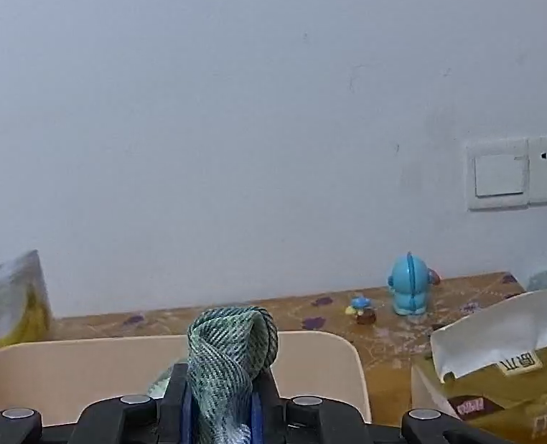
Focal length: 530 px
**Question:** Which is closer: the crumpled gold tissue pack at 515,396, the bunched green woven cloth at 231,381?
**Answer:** Pretty sure it's the bunched green woven cloth.

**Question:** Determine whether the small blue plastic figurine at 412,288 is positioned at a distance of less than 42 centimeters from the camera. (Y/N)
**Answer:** N

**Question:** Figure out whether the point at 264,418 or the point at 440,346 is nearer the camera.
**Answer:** That would be the point at 264,418.

